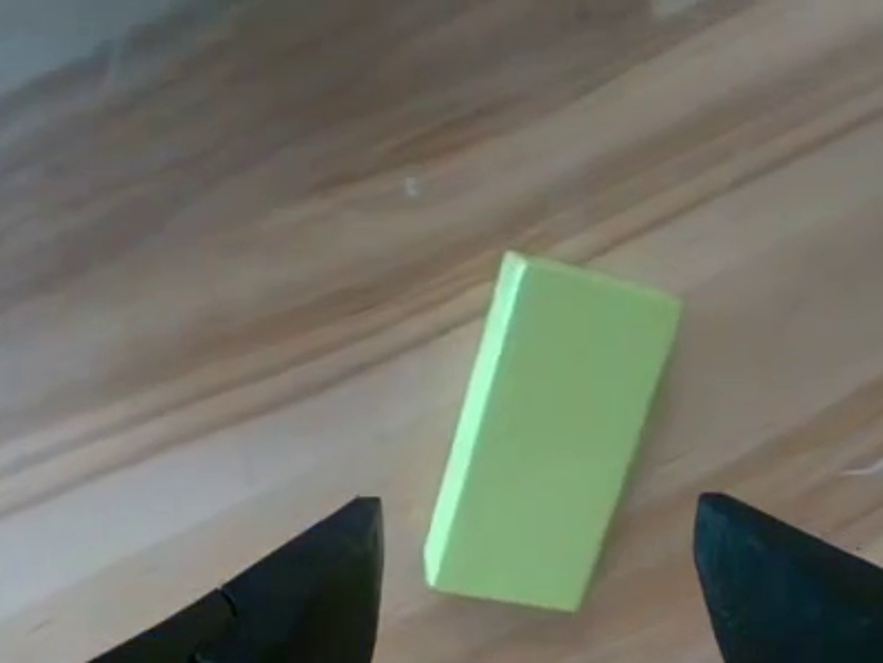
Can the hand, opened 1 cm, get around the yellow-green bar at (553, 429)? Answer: no
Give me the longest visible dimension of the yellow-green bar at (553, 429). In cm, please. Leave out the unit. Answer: 6.7
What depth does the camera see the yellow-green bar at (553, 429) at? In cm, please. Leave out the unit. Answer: 13.5
